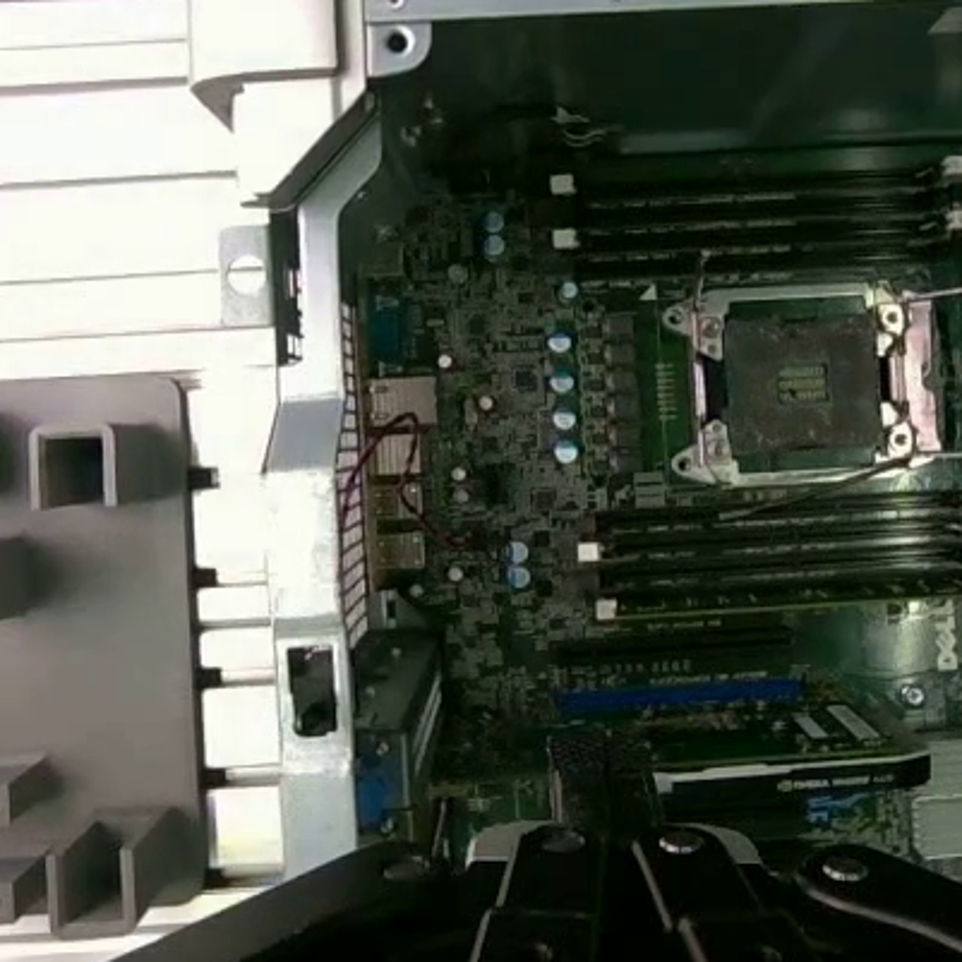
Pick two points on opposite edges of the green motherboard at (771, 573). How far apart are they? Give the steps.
Physical span ≈ 25.6 cm
Edges: (754, 164), (782, 837)
Span in pixels = √((782 - 754)² + (837 - 164)²) = 674 px
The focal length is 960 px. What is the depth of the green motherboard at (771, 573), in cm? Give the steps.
Distance from the camera = focal length × physical span / span in pixels = 960 × 25.6 / 674 = 36.5 cm
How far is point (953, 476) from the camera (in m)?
0.363
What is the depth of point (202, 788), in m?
0.373
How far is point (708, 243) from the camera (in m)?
0.363
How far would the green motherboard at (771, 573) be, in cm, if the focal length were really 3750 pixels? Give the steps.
Distance from the camera = focal length × physical span / span in pixels = 3750 × 25.6 / 674 = 142.4 cm
